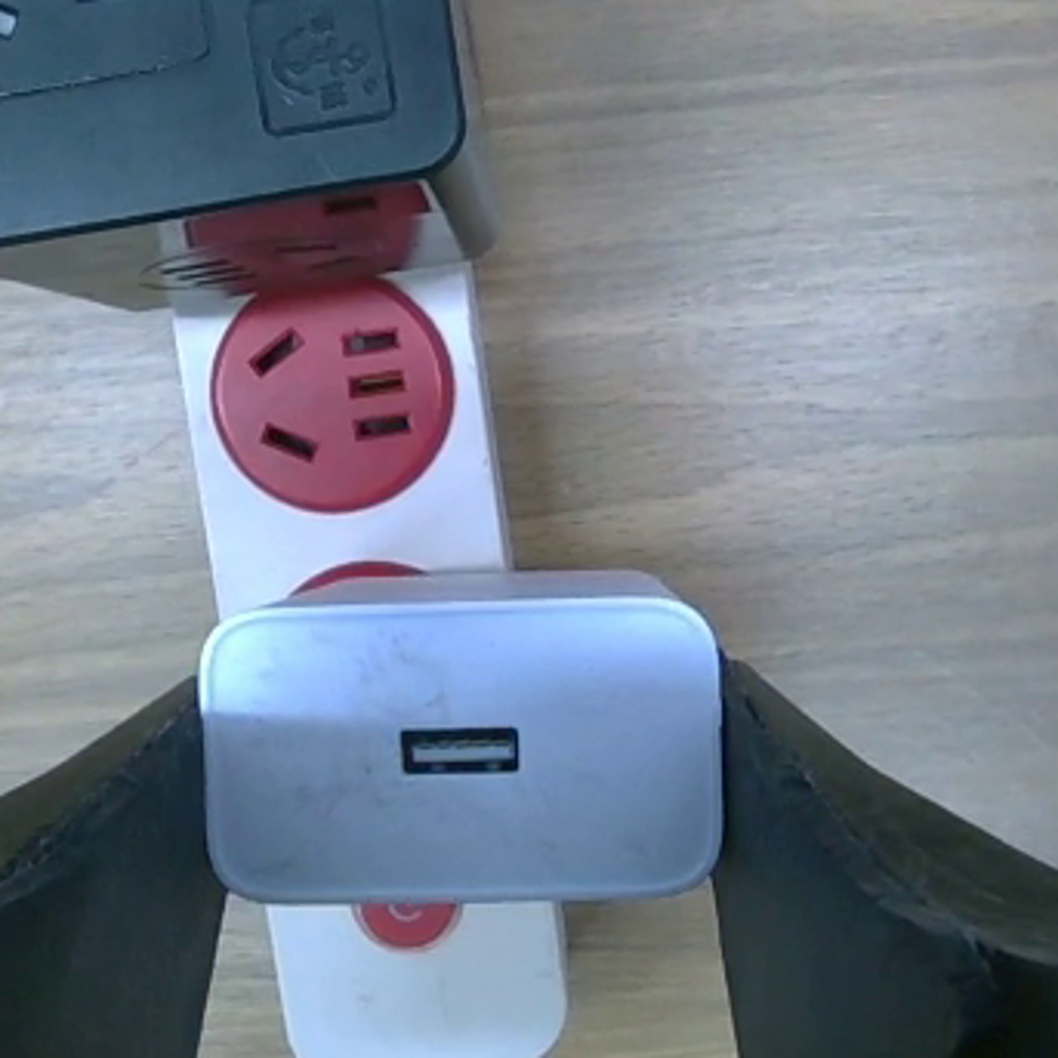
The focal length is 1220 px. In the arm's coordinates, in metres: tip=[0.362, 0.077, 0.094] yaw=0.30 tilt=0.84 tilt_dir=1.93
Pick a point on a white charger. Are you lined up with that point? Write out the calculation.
White charger: at (442, 735)
Spot straight below the gripper: (472, 693)
Error right in the image ≈ 0.000 m
Error up in the image ≈ -0.001 m
Image right, in the arm's axes = (cos(yaw), sin(yaw)) = (cos(0.30), sin(0.30)) = (0.955, 0.296)
Image up, in the arm's axes = (-sin(yaw), cos(yaw)) = (-0.296, 0.955)
Move = error right × image right + error up × image up = 0.000 × (0.955, 0.296) + (-0.001) × (-0.296, 0.955) = (0.000, -0.001) m
New position = tip + move = (0.362, 0.077) + (0.000, -0.001) = (0.362, 0.076) m
Length of the move = √(0.000² + (-0.001)²) = 0.001 m
Lined up (within 0.02 m)? 0.001 < 0.02, so yes
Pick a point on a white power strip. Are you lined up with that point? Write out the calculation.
White power strip: at (396, 991)
Spot straight below the gripper: (472, 693)
Error right in the image ≈ -0.017 m
Error up in the image ≈ -0.055 m
Image right, in the arm's axes = (cos(yaw), sin(yaw)) = (cos(0.30), sin(0.30)) = (0.955, 0.296)
Image up, in the arm's axes = (-sin(yaw), cos(yaw)) = (-0.296, 0.955)
Move = error right × image right + error up × image up = -0.017 × (0.955, 0.296) + (-0.055) × (-0.296, 0.955) = (0.000, -0.058) m
New position = tip + move = (0.362, 0.077) + (0.000, -0.058) = (0.362, 0.019) m
Length of the move = √(0.000² + (-0.058)²) = 0.058 m
Lined up (within 0.02 m)? 0.058 ≥ 0.02, so no
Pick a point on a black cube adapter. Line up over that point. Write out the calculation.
Black cube adapter: at (161, 32)
Spot straight below the gripper: (472, 693)
Error right in the image ≈ -0.027 m
Error up in the image ≈ 0.070 m
Image right, in the arm's axes = (cos(yaw), sin(yaw)) = (cos(0.30), sin(0.30)) = (0.955, 0.296)
Image up, in the arm's axes = (-sin(yaw), cos(yaw)) = (-0.296, 0.955)
Move = error right × image right + error up × image up = -0.027 × (0.955, 0.296) + 0.070 × (-0.296, 0.955) = (-0.047, 0.059) m
New position = tip + move = (0.362, 0.077) + (-0.047, 0.059) = (0.315, 0.136) m
Length of the move = √((-0.047)² + 0.059²) = 0.075 m
Lined up before the move (within 0.02 m)? 0.075 ≥ 0.02, so no
